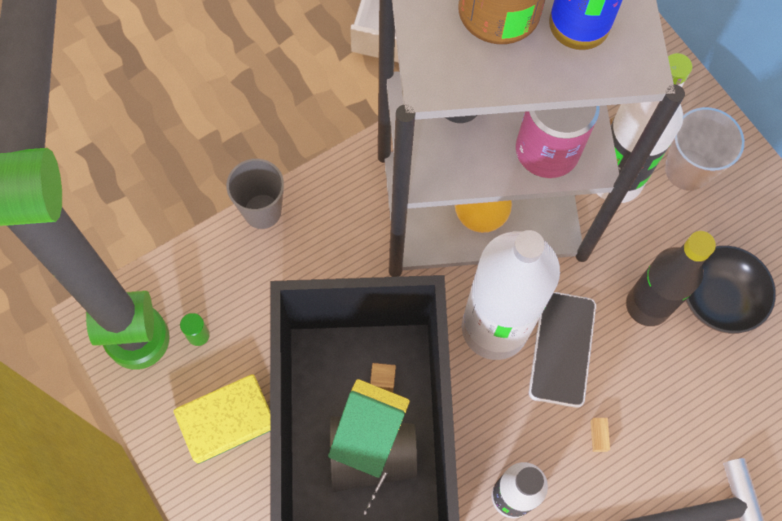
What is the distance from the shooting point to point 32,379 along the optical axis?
212.5 cm

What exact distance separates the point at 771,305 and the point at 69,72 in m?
1.69

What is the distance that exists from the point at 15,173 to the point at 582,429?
2.522 ft

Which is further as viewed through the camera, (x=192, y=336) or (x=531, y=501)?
(x=192, y=336)

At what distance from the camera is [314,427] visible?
1280 mm

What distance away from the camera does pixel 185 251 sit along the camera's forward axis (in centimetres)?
135.8

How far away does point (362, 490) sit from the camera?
4.118 feet

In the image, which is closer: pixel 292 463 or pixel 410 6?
pixel 410 6

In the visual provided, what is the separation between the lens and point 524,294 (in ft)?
3.55

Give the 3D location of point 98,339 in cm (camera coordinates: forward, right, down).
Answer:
(120.0, -34.3, 9.2)

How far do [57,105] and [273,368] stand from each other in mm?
1439

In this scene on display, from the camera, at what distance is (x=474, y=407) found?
129.5cm

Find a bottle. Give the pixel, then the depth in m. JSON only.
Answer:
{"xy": [509, 293], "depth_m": 1.085}

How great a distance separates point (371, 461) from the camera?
45.21 inches

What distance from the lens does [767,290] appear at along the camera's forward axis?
4.354 feet

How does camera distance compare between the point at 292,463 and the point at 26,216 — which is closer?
the point at 26,216

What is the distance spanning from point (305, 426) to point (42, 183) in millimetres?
555

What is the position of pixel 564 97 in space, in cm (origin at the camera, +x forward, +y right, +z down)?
(94.0, 15.9, -15.0)

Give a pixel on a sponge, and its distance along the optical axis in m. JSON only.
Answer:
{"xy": [224, 418], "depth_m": 1.254}
